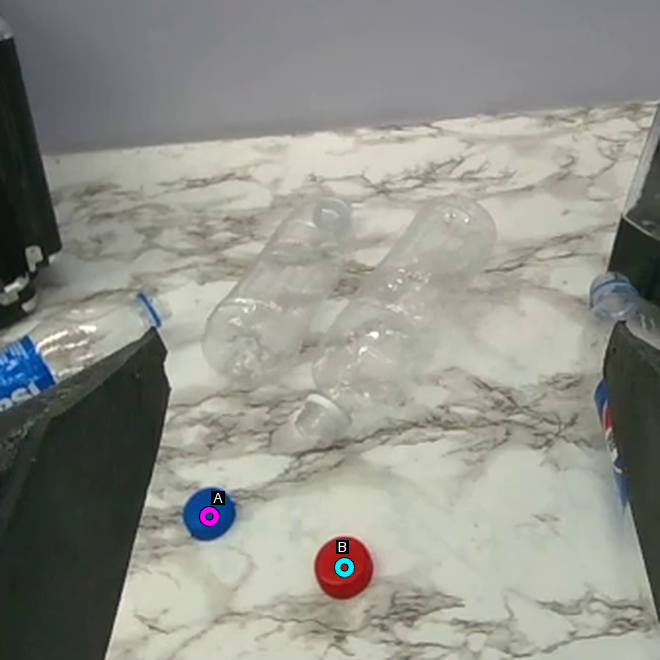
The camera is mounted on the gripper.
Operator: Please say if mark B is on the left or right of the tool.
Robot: left
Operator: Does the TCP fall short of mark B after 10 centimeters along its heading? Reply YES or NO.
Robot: NO
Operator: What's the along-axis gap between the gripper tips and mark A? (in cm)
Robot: 9.3
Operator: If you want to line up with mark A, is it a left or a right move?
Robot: left
